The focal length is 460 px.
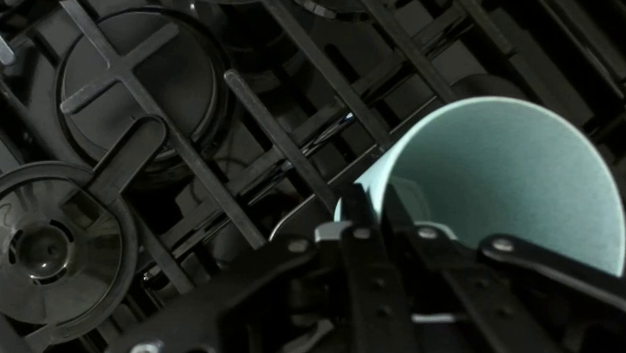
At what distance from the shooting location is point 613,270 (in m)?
0.151

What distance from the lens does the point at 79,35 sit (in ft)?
1.101

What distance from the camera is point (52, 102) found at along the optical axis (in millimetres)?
335

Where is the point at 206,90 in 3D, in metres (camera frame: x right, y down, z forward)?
(-0.076, -0.061, 0.321)

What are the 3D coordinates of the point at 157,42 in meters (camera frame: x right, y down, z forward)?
(-0.098, -0.084, 0.280)

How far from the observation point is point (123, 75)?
27.8 cm

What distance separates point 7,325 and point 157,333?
0.245 metres

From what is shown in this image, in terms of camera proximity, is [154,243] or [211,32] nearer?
[154,243]

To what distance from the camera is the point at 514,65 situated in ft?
1.010

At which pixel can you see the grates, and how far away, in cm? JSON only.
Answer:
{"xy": [272, 127], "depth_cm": 28.2}

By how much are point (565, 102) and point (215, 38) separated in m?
0.264

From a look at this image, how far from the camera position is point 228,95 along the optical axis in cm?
32.9

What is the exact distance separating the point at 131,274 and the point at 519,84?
0.282 m

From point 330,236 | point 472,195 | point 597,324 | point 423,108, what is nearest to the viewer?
point 597,324

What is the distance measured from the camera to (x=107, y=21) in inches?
12.36

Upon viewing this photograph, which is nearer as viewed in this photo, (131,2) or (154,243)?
(154,243)

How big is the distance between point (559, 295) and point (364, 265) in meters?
0.046

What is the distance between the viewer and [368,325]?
0.086 metres
